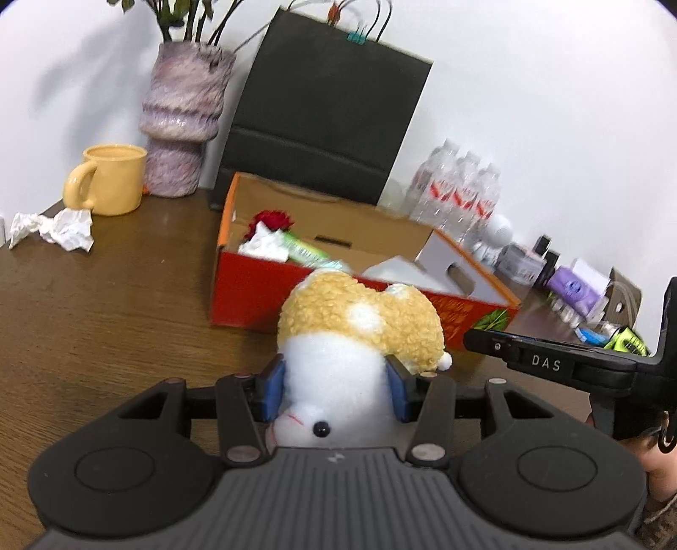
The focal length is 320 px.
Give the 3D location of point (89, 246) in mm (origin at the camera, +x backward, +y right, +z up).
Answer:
(-242, -246, 37)

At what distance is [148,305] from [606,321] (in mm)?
1197

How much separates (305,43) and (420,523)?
498 millimetres

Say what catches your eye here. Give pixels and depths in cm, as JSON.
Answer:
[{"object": "purple vase", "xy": [182, 123], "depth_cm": 36.3}, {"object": "yellow mug", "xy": [110, 178], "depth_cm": 29.8}, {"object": "black paper bag", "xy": [321, 119], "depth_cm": 41.7}]

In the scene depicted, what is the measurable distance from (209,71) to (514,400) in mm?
479

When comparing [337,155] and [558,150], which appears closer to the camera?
[337,155]

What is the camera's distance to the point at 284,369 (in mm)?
125

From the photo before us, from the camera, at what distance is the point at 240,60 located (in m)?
0.416

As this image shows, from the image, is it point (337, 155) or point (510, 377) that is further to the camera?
point (337, 155)

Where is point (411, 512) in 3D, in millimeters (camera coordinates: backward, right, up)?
(-42, 12, -39)

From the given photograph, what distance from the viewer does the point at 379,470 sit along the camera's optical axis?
54 mm

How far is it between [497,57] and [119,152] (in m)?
0.730

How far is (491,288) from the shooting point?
0.376 metres

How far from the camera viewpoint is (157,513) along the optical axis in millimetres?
36

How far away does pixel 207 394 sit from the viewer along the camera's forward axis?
0.298 feet

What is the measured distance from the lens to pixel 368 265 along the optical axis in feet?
1.490

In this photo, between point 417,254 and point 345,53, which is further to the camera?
point 417,254

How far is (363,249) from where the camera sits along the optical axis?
0.490 m
